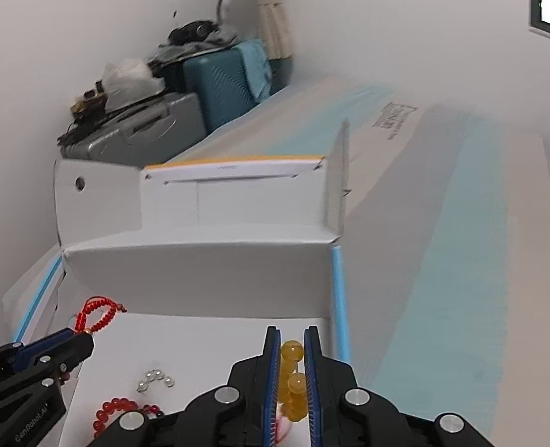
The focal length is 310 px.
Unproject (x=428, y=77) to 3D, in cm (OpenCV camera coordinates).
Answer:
(56.0, -57.1, 95.3)

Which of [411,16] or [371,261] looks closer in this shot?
[371,261]

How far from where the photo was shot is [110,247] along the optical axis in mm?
311

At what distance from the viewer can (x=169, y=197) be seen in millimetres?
535

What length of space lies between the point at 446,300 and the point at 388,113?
29.43 inches

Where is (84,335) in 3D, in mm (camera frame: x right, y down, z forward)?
(-131, 71, 168)

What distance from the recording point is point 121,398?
27.2 centimetres

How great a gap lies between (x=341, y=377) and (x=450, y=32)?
1.201 m

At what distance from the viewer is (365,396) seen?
69 millimetres

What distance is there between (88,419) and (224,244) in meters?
0.274

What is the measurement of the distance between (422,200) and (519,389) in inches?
15.78

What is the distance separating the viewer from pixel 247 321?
1.172ft

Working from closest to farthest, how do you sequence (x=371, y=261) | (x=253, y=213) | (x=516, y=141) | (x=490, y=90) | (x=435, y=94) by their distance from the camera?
(x=371, y=261), (x=253, y=213), (x=516, y=141), (x=490, y=90), (x=435, y=94)

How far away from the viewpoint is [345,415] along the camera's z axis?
0.214 feet

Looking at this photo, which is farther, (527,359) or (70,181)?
(70,181)

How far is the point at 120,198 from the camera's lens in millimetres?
469

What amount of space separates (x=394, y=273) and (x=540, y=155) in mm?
771

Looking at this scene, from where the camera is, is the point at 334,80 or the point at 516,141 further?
the point at 334,80

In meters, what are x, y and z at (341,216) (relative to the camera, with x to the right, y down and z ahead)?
(0.062, -0.007, 0.282)

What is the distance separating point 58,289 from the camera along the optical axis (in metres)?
0.300

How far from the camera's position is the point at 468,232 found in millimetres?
461

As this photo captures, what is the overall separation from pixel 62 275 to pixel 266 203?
0.340 m

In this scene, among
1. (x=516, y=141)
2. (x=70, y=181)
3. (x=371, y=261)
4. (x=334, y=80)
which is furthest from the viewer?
(x=334, y=80)
